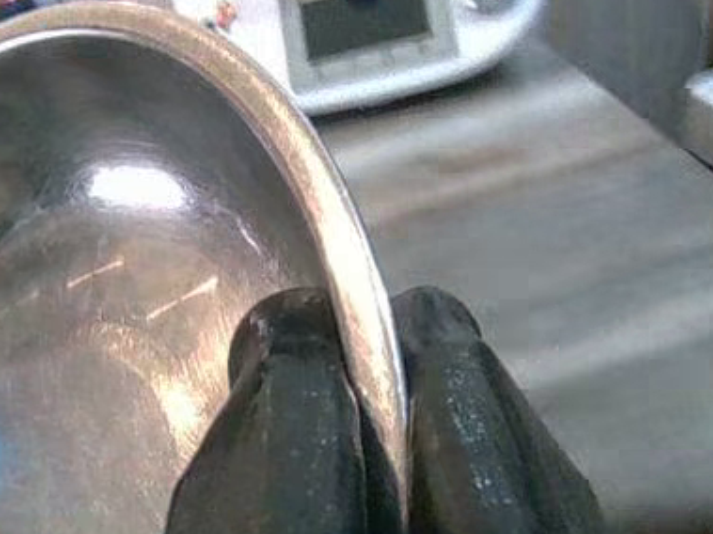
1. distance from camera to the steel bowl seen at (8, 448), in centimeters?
Maybe 14.7 cm.
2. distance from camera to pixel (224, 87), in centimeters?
Maybe 9.9 cm.
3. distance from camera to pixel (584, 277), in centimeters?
Maybe 32.1 cm.
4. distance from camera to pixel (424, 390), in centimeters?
Maybe 7.3 cm.
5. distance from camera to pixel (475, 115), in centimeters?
Maybe 51.1 cm.
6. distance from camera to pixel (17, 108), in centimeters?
Maybe 14.1 cm.
